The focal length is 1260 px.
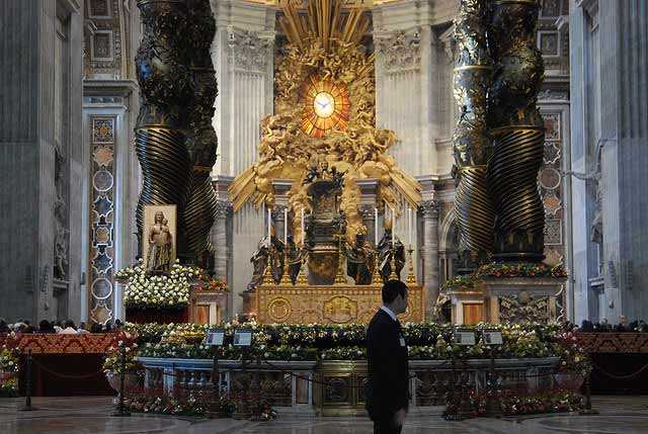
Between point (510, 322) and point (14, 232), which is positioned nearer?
point (510, 322)

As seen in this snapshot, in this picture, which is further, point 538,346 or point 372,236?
point 372,236

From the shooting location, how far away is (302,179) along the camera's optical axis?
39938 millimetres

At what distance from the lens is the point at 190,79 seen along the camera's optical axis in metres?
16.3

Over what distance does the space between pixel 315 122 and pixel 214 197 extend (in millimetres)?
24761

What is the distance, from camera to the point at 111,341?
1805 centimetres

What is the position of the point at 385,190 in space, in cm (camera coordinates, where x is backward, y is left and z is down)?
(-3984, -193, -83)

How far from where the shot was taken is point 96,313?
1388 inches

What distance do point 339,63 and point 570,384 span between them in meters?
28.1

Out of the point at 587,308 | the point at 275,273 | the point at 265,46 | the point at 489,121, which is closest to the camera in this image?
the point at 489,121

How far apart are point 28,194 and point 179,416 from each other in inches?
479

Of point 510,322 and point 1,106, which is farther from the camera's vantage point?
point 1,106

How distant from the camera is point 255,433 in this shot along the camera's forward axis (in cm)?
1142

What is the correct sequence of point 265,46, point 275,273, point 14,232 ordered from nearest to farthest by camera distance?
1. point 14,232
2. point 275,273
3. point 265,46

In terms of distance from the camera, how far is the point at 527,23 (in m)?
15.6

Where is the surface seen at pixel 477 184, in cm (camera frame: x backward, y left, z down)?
(-1842, -223, -47)

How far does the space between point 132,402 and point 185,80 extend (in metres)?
4.25

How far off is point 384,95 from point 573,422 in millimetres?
29080

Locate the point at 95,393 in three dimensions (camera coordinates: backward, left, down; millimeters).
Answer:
(-19703, 3556, 2744)

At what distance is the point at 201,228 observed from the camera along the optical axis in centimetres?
1698

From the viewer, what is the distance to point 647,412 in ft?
48.3

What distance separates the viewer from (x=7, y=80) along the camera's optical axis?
2481 cm

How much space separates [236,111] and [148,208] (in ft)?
81.4
